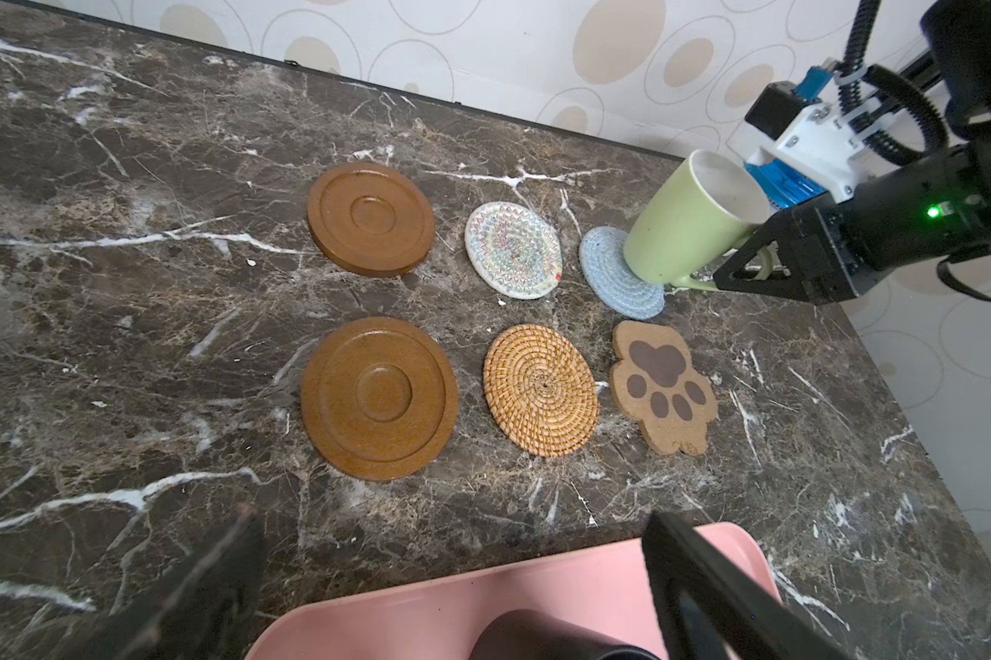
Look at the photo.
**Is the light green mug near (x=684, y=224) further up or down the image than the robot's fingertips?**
up

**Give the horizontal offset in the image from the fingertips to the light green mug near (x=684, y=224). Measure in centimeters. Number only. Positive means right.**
20.4

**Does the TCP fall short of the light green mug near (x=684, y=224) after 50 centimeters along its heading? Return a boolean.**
false

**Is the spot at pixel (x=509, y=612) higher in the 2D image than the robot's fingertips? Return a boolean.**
false

